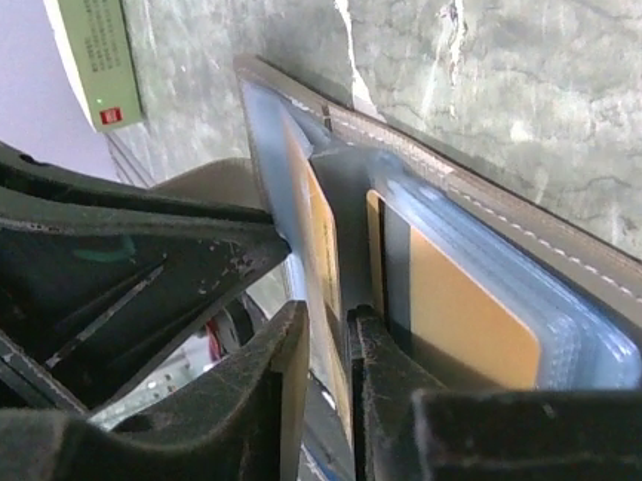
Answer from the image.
the depth at the point at x=559, y=355? Round it.
That's 0.09m.
How far do you reckon the point at x=283, y=367 is from the point at x=399, y=235? Round it.
The distance is about 0.04m.
I need to know: is the point at x=399, y=235 nearer the camera than the point at x=119, y=17 is? Answer yes or no.
Yes
Which of the point at x=89, y=42 or the point at x=264, y=294 is the shorter distance from the camera?
The point at x=264, y=294.
Checking: how far is the point at x=322, y=15 from my camera right now? Round it.
Maybe 0.13m.
Need depth of the point at x=283, y=367 from the camera. Round it.
Maybe 0.10m.
Not the pixel distance, the real one: how far is the point at x=322, y=15 from the point at x=89, y=42? Round it.
It's about 0.25m.
